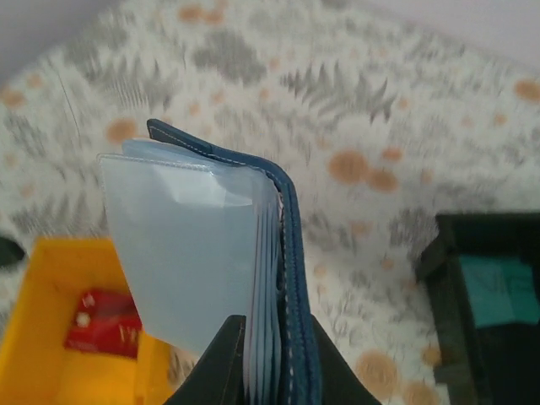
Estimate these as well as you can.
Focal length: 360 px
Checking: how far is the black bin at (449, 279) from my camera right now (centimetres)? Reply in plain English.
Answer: The black bin at (449, 279) has a depth from the camera of 28.9 cm.
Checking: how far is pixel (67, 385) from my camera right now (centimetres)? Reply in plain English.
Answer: From the viewpoint of this photo, pixel (67, 385) is 32.3 cm away.
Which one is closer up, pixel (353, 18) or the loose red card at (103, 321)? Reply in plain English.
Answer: Pixel (353, 18) and the loose red card at (103, 321) differ in depth, and the closer of them is the loose red card at (103, 321).
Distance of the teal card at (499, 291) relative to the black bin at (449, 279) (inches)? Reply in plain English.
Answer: From the black bin at (449, 279) to the teal card at (499, 291) it is 3.2 in.
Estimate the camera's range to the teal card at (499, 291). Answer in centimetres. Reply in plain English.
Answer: From where the picture was taken, the teal card at (499, 291) is about 33.0 cm away.
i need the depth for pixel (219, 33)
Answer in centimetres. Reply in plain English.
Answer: Pixel (219, 33) lies at roughly 54.2 cm from the camera.
